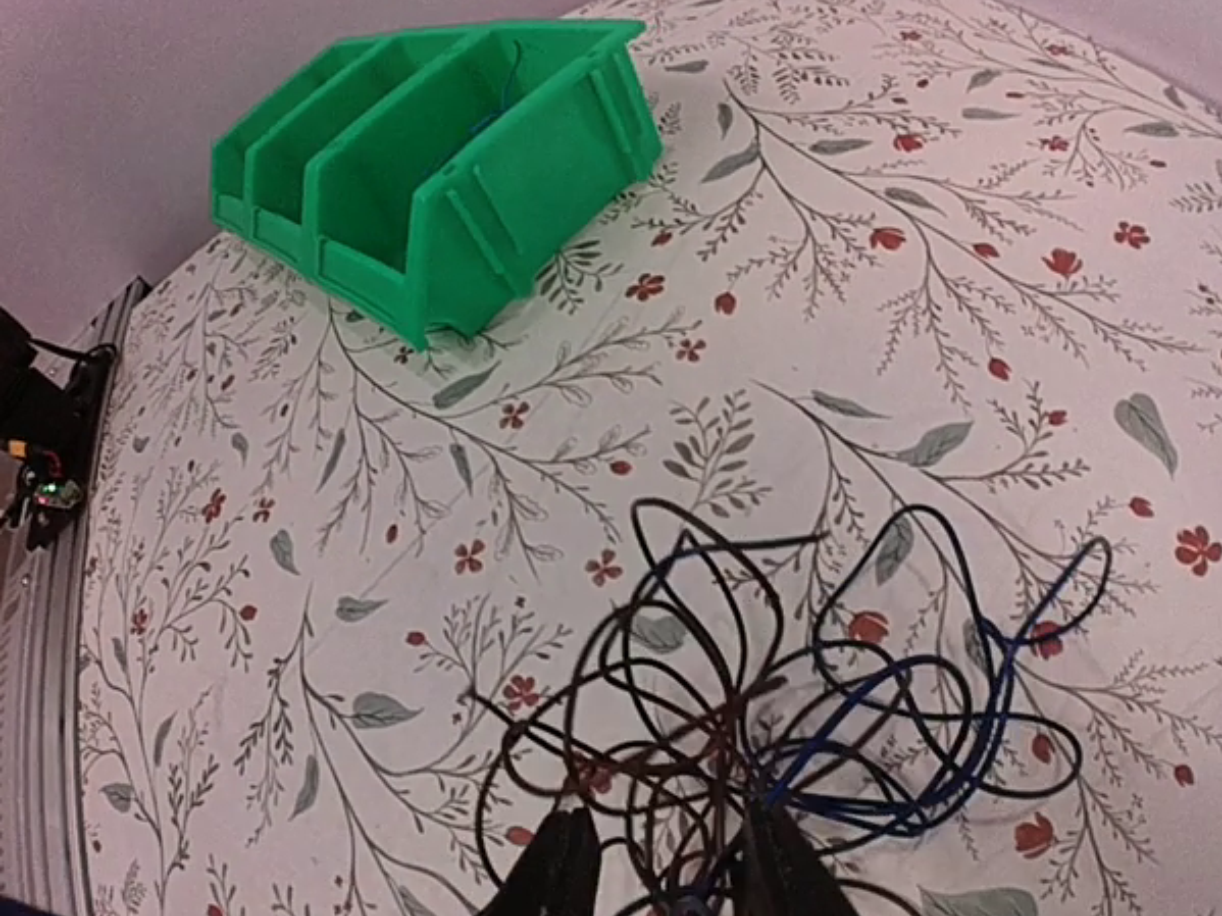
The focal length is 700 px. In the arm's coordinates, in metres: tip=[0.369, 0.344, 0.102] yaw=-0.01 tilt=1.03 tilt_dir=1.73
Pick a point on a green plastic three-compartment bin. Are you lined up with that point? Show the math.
Green plastic three-compartment bin: at (423, 225)
Spot straight below the gripper: (760, 850)
Gap right in the picture ≈ -0.100 m
Gap up in the picture ≈ 0.215 m
Picture right, in the arm's axes = (cos(yaw), sin(yaw)) = (cos(-0.01), sin(-0.01)) = (1.000, -0.010)
Picture up, in the arm's axes = (-sin(yaw), cos(yaw)) = (0.010, 1.000)
Move = gap right × picture right + gap up × picture up = -0.100 × (1.000, -0.010) + 0.215 × (0.010, 1.000) = (-0.098, 0.216) m
New position = tip + move = (0.369, 0.344) + (-0.098, 0.216) = (0.271, 0.560) m
Distance to move = √((-0.098)² + 0.216²) = 0.237 m
Lined up (within 0.02 m)? 0.237 ≥ 0.02, so no
